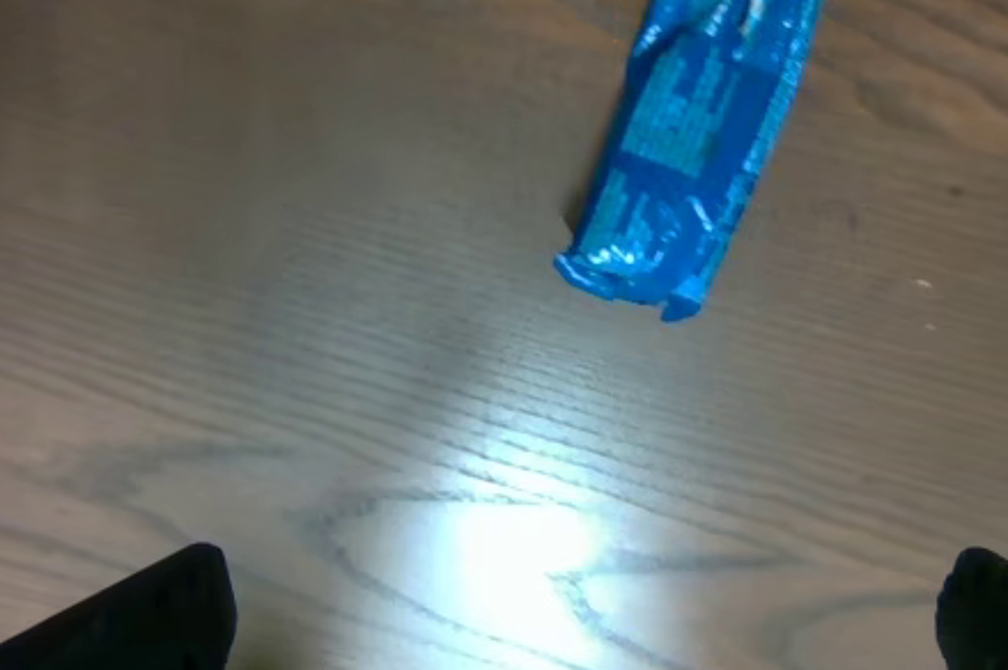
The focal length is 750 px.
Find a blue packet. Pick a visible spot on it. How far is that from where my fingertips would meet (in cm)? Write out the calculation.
Where the fingertips would meet: pixel (575, 588), depth ≈ 9.5 cm
Blue packet: pixel (717, 63), depth ≈ 24.3 cm
Ahead = object depth - fingertip depth = 24.3 - 9.5 = 14.8 cm
Right of the fingertips ≈ 4.5 cm
Down from the fingertips ≈ -11.9 cm
Straight-line distance = sqrt(ahead^2 + right^2 + down^2) = sqrt(14.8^2 + 4.5^2 + (-11.9)^2) = 19.5 cm
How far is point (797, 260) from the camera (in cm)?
28.4
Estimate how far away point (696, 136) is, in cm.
24.5
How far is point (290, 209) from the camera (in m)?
0.28
